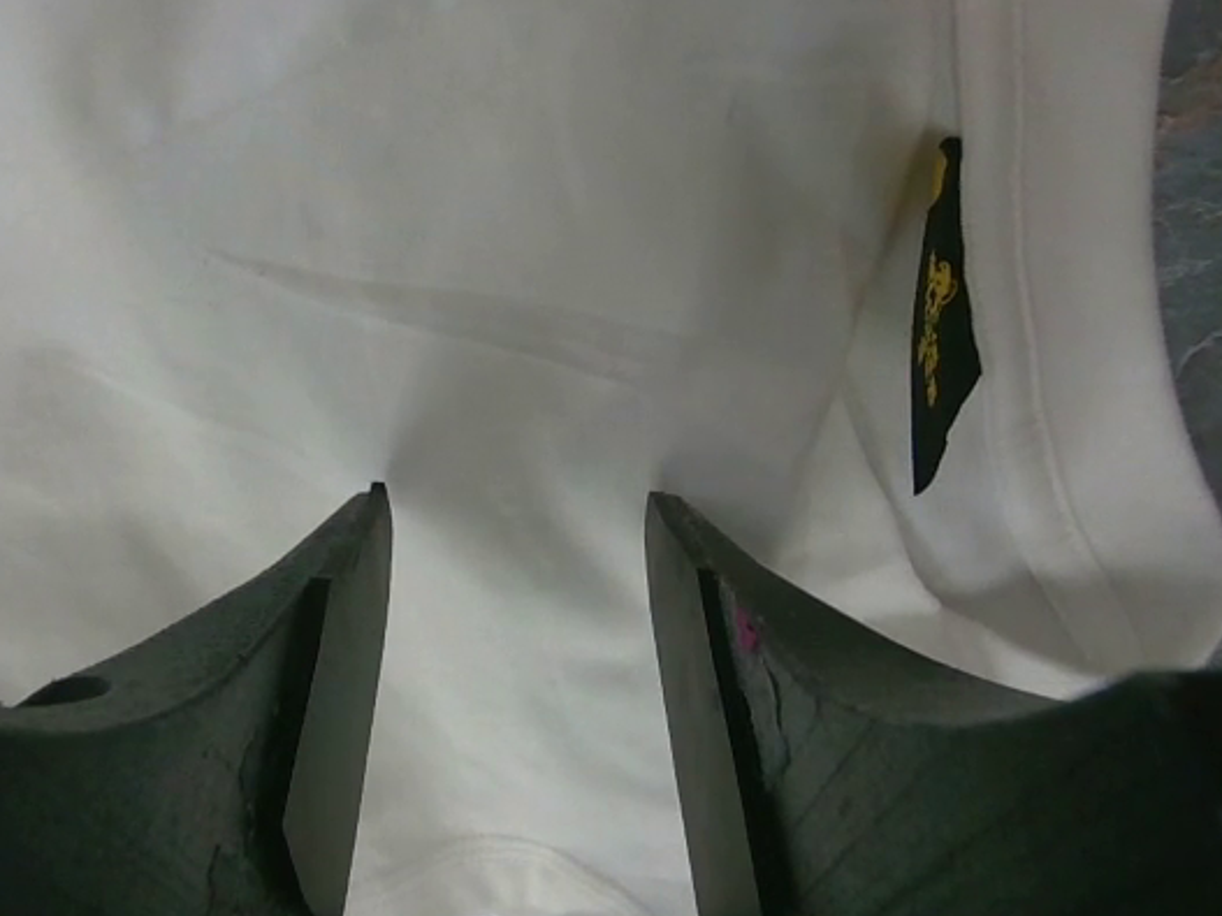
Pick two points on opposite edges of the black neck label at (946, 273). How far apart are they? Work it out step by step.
Real span ≈ 4.4 cm
Edge pixels: (946, 137), (946, 446)
Span in the image = 446 - 137 = 309 px
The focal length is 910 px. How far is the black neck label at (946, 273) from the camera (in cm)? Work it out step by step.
Distance = focal length × real span / span in the image = 910 × 4.4 / 309 = 13.0 cm
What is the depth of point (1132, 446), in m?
0.149
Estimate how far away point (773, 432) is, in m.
0.146
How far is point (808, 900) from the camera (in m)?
0.068
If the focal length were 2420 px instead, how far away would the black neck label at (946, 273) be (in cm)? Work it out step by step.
Distance = focal length × real span / span in the image = 2420 × 4.4 / 309 = 34.5 cm
